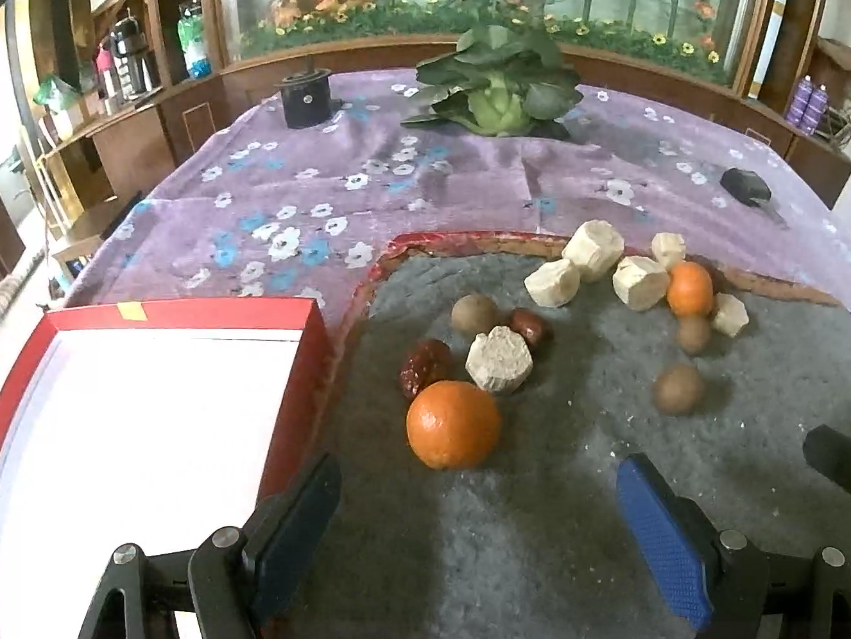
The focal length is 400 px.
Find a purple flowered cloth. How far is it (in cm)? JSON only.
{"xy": [275, 209], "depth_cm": 26.3}
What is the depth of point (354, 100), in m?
0.417
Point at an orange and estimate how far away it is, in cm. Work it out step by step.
Pixel: (453, 424)
Edge pixels: (406, 424), (500, 424)
Size in the image = 500 − 406 = 94 px
True size ≈ 3.3 cm
Distance from the camera = focal length × true size / size in the image = 400 × 3.3 / 94 = 14.0 cm
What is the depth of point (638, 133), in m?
0.407
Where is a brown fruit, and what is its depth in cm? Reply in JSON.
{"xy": [678, 392], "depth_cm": 16.0}
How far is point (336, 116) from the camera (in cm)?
37.9
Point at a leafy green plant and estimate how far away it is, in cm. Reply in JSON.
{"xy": [507, 81], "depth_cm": 29.8}
